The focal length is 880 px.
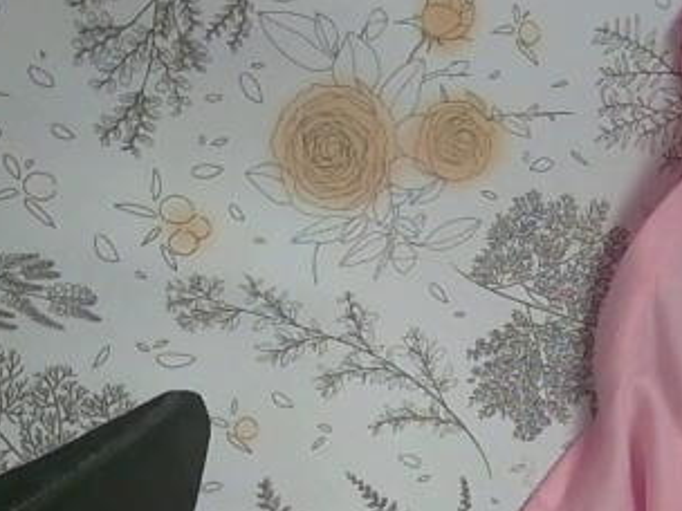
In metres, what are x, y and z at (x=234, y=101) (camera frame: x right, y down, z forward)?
(-0.030, -0.045, 0.267)

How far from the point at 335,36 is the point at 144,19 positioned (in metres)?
0.055

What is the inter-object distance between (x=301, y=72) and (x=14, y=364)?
4.64 inches

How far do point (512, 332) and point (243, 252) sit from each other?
0.325ft

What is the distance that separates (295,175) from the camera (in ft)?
0.903

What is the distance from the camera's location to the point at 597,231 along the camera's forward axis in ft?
1.017

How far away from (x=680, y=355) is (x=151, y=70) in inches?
7.96

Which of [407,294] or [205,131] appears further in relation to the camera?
[407,294]

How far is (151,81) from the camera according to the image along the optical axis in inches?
10.23

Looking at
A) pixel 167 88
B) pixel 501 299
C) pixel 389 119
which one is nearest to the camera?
pixel 167 88

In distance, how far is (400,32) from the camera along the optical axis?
0.278 metres

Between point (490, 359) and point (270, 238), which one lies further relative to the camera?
point (490, 359)

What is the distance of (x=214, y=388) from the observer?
0.278 metres

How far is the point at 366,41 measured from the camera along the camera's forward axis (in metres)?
0.276

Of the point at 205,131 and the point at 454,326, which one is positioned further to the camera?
the point at 454,326

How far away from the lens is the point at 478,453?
0.309m

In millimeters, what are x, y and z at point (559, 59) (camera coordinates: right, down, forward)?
(74, -67, 296)

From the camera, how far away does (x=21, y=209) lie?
10.03 inches

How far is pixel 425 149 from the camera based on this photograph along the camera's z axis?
28.6cm

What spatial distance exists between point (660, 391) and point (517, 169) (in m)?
0.098

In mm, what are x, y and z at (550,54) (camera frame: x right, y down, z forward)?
(71, -68, 294)

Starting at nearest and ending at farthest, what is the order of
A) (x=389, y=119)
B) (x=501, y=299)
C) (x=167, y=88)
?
(x=167, y=88), (x=389, y=119), (x=501, y=299)
